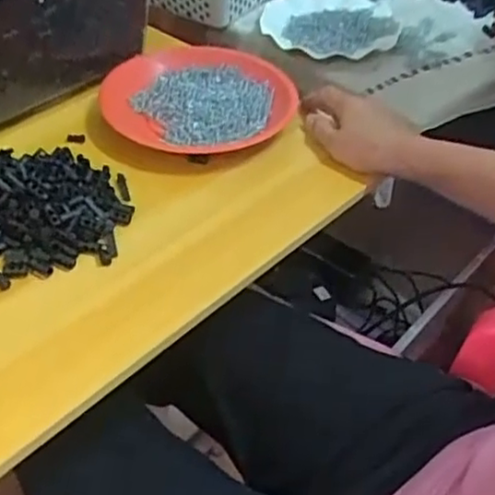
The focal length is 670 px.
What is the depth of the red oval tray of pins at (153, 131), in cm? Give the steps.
Opposite edges: (98, 100), (299, 100)
Physical size: about 21.0 cm
Size in the image = 299 - 98 = 201 px
Distance from the camera = focal length * physical size / size in the image = 670 * 21.0 / 201 = 70.0 cm
